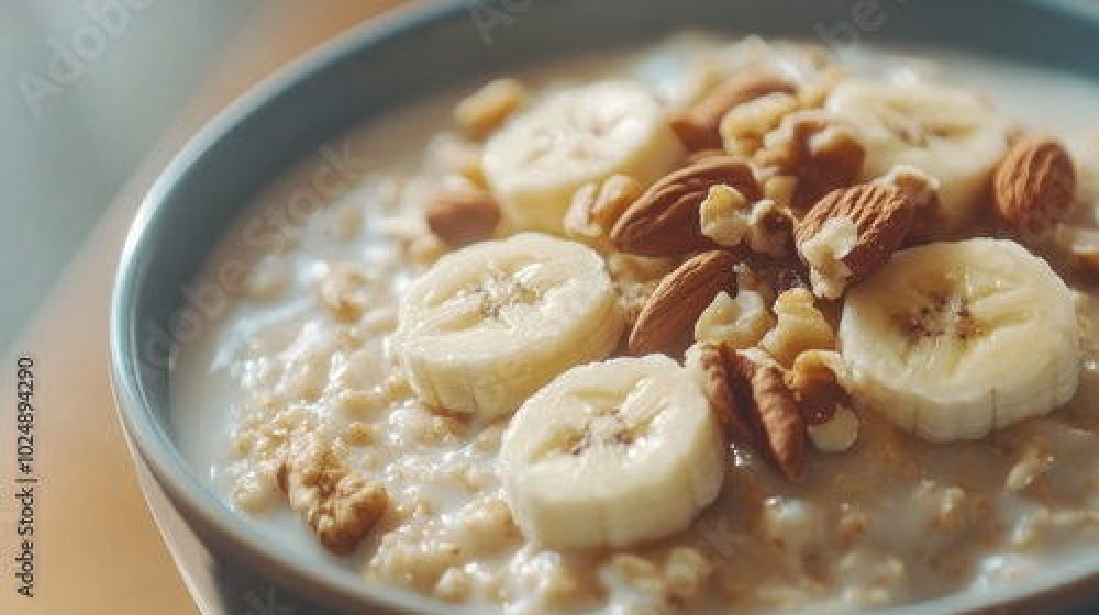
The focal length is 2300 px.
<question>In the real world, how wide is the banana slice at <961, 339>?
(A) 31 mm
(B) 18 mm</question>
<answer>A</answer>
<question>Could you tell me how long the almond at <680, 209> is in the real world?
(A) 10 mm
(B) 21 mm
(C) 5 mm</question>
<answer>B</answer>
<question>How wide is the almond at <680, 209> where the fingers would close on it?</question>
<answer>12 mm.</answer>
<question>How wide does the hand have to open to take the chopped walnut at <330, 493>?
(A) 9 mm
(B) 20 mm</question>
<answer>A</answer>
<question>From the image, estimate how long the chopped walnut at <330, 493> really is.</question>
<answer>16 mm.</answer>
